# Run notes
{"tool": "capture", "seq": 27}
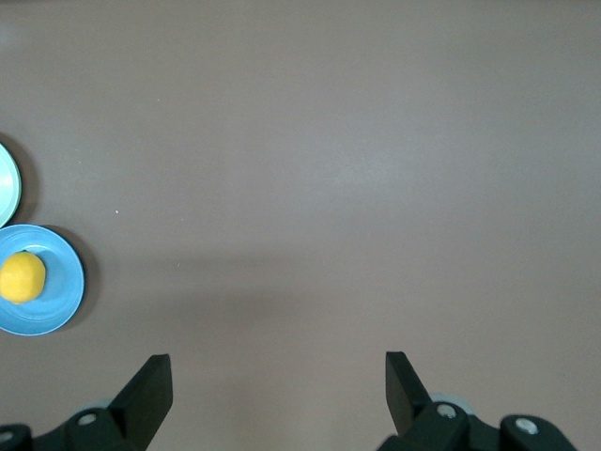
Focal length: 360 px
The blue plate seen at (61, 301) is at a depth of 25.6 in.
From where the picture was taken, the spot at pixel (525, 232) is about 25.2 in away.
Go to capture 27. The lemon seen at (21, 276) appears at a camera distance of 23.6 in.
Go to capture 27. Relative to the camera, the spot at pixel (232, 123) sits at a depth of 24.8 in.
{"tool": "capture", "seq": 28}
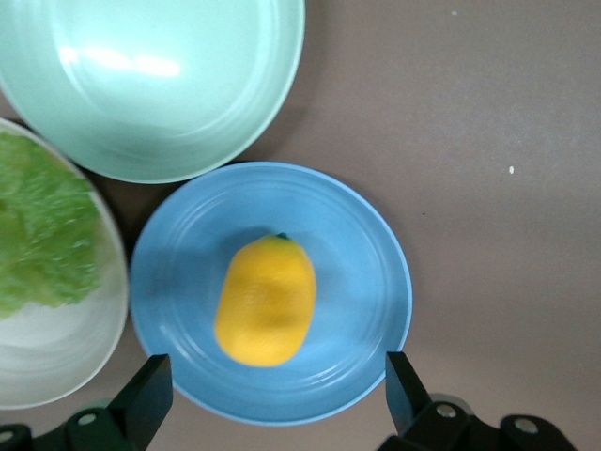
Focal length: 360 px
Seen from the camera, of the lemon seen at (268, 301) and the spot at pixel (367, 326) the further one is the spot at pixel (367, 326).
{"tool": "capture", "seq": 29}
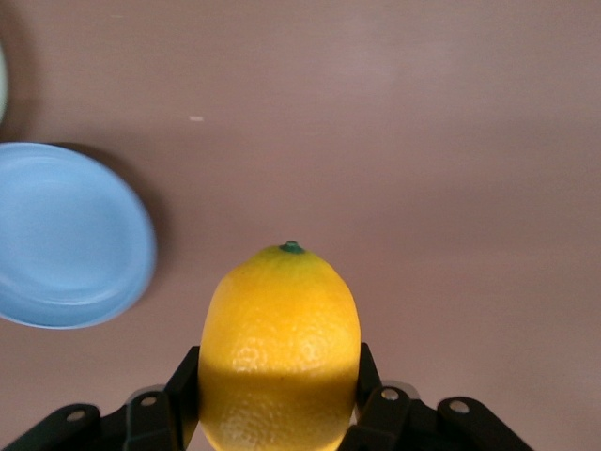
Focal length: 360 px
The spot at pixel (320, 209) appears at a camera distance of 16.0 in.
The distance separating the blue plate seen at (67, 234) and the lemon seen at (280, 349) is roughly 13.9 in.
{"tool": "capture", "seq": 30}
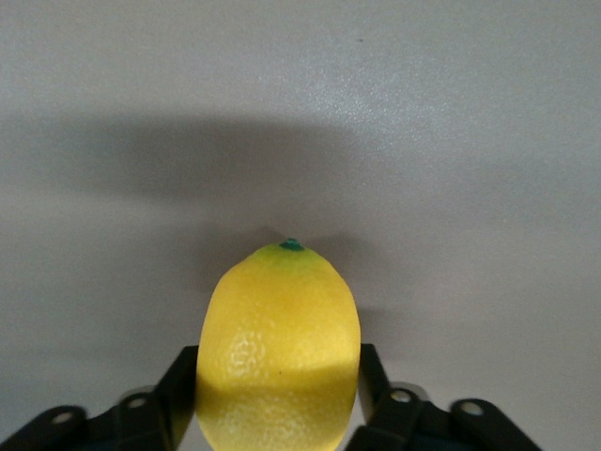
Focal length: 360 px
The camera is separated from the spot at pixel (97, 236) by 5.9 in.
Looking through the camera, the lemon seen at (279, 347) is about 4.7 in away.
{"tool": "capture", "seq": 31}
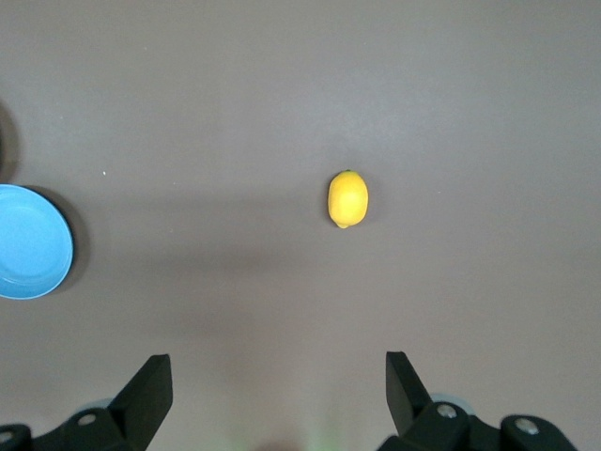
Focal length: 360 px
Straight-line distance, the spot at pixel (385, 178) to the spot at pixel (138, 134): 16.1 in.
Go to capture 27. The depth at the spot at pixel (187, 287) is 25.8 in.
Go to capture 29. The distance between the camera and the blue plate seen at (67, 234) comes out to 14.6 in.
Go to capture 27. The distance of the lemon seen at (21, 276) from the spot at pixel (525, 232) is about 34.1 in.
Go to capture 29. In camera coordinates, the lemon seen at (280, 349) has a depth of 4.4 in.
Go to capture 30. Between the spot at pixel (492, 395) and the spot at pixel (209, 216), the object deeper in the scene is the spot at pixel (492, 395).
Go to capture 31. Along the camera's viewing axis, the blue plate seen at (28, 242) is 24.5 in out.
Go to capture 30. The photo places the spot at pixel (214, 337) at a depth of 5.1 in.
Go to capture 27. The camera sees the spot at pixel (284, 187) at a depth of 25.1 in.
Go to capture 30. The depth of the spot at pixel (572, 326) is 6.6 in.
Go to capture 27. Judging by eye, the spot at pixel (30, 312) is 25.7 in from the camera.
